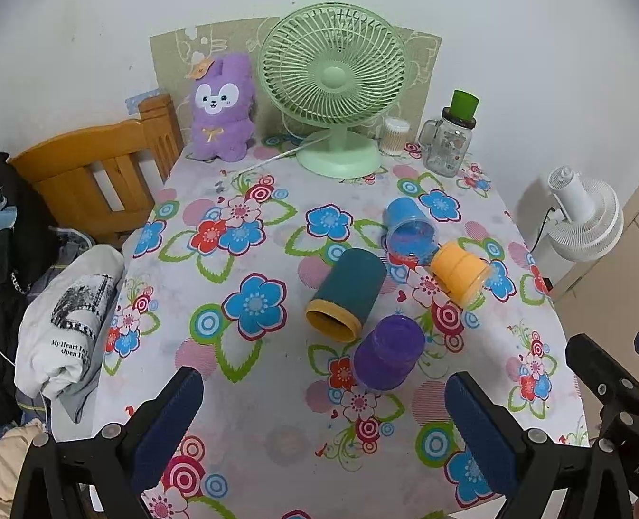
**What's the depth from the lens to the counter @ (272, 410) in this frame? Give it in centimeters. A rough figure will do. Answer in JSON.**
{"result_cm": 29}

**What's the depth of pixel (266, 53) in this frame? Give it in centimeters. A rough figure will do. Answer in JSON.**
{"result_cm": 34}

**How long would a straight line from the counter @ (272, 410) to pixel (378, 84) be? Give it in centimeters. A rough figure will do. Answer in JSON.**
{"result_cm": 44}

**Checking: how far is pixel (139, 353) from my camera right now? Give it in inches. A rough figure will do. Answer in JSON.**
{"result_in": 12}

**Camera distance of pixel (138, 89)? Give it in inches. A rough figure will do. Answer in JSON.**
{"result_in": 19}

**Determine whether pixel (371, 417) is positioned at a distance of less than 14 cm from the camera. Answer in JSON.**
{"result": false}

